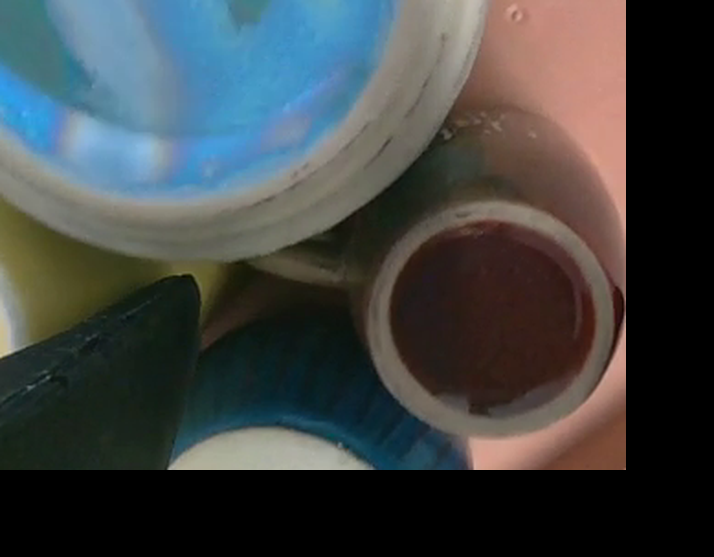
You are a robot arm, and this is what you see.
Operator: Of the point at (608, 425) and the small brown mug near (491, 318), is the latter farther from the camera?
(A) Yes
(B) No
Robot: (B) No
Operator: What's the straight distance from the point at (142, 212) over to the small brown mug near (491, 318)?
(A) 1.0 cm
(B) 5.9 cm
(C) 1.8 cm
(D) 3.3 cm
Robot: (B) 5.9 cm
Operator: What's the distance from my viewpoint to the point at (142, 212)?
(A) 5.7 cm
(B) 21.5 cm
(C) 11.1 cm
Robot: (C) 11.1 cm
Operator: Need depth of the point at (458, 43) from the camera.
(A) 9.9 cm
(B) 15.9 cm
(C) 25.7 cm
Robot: (A) 9.9 cm
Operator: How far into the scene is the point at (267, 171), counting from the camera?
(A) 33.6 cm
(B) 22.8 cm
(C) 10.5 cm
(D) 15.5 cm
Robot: (C) 10.5 cm
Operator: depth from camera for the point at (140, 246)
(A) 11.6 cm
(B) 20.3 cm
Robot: (A) 11.6 cm
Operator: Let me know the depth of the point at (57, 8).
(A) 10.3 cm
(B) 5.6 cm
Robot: (A) 10.3 cm
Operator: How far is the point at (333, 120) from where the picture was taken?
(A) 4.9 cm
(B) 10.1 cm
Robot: (B) 10.1 cm
